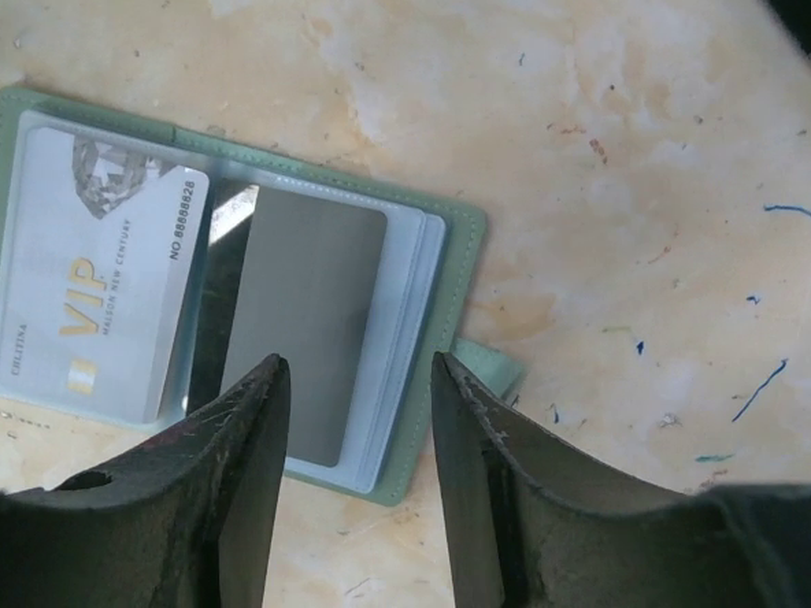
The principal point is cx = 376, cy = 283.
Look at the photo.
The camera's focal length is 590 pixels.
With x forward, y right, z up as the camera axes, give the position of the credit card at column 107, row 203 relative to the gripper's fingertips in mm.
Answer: (32, -78, 45)
